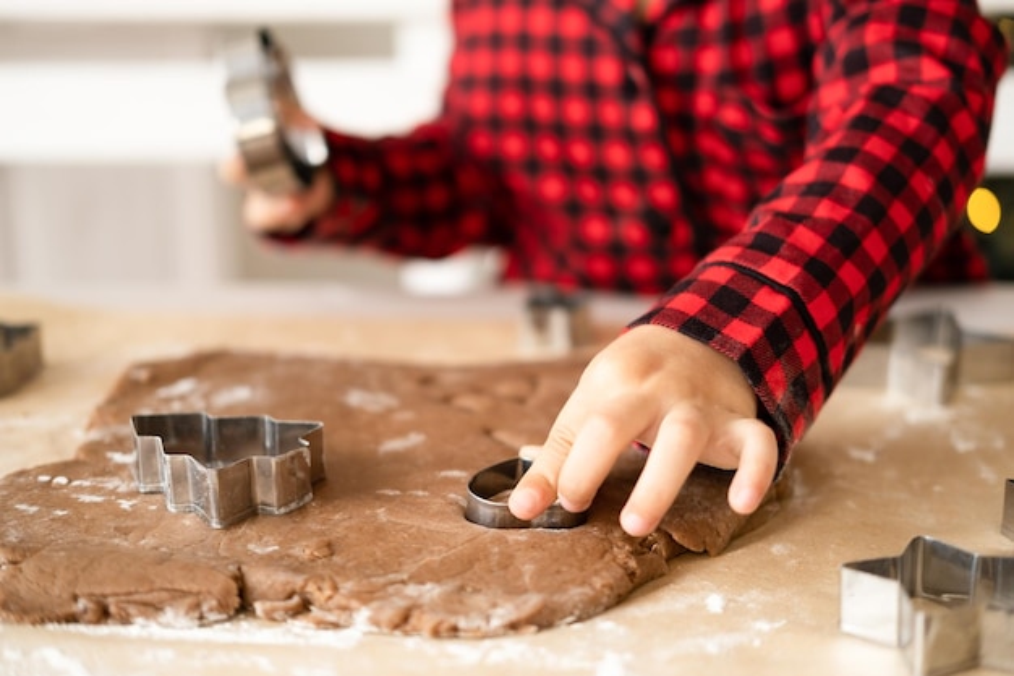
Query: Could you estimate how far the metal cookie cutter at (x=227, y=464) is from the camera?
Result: 71.5 cm.
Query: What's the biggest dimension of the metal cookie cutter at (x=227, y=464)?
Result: Looks like 7.0 cm.
